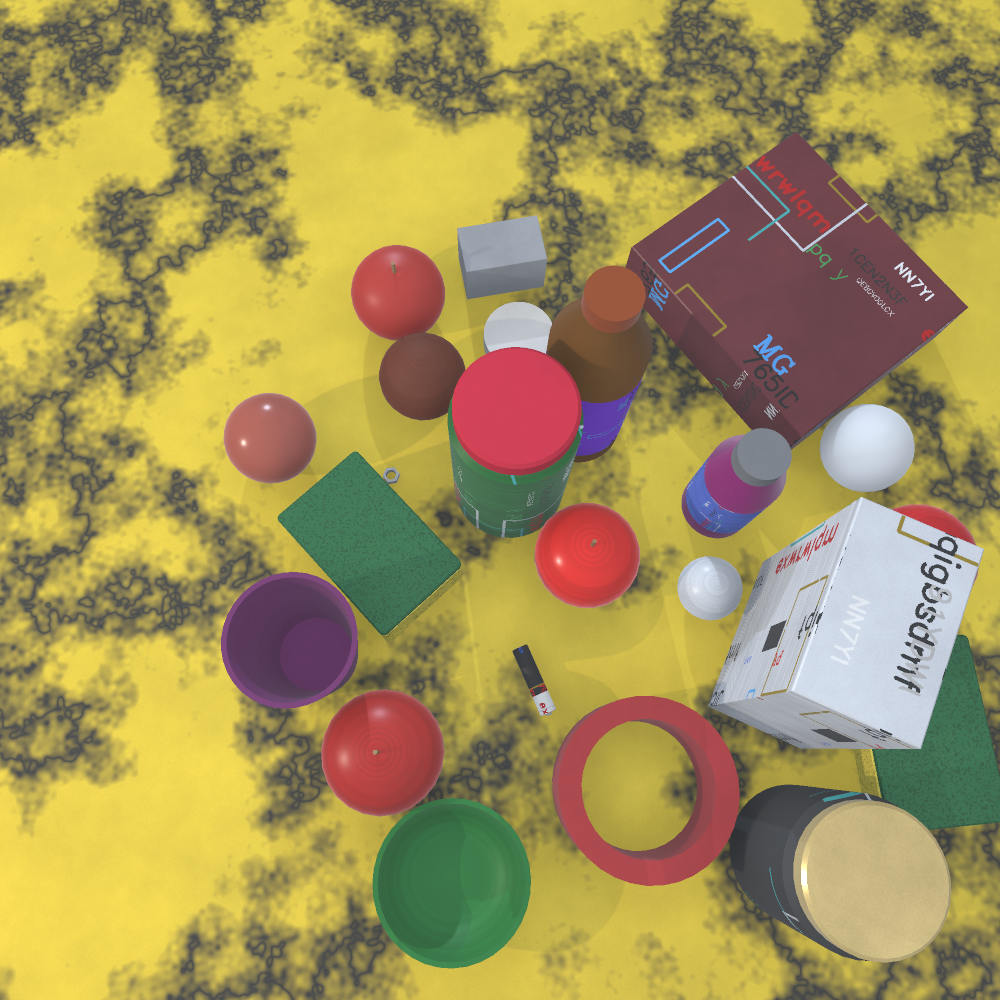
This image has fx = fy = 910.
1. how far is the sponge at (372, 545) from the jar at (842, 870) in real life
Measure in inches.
12.1 in
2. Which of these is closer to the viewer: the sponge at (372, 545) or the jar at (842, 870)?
the jar
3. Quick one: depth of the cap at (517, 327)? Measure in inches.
24.4 in
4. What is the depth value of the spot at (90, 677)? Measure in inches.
22.4 in
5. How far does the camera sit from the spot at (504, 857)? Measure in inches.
21.1 in
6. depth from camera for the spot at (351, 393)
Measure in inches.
24.5 in
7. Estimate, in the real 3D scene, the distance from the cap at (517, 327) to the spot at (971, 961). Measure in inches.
18.8 in
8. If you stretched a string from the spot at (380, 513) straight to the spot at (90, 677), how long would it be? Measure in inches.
8.3 in
